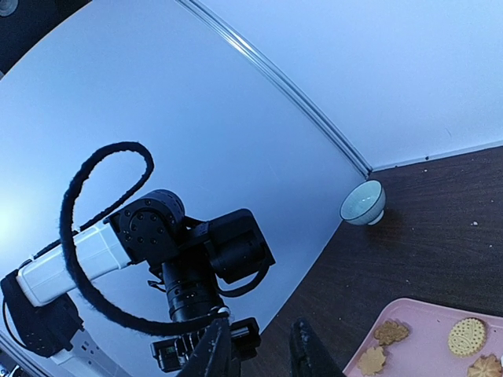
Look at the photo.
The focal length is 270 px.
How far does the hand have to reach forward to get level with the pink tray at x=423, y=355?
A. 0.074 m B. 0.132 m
A. 0.074 m
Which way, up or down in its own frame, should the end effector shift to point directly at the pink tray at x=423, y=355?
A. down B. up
A. down
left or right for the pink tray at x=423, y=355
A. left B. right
B. right
